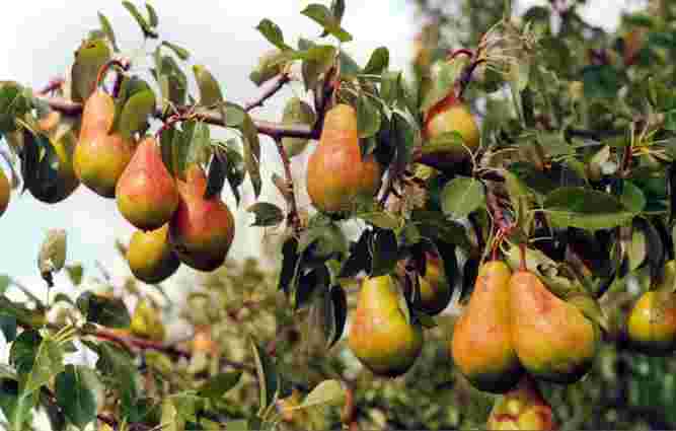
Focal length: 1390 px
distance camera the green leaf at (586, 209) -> 1.118 metres
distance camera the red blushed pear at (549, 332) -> 1.060 metres
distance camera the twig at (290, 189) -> 1.250 metres
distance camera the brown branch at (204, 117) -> 1.184 metres
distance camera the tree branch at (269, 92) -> 1.268 metres
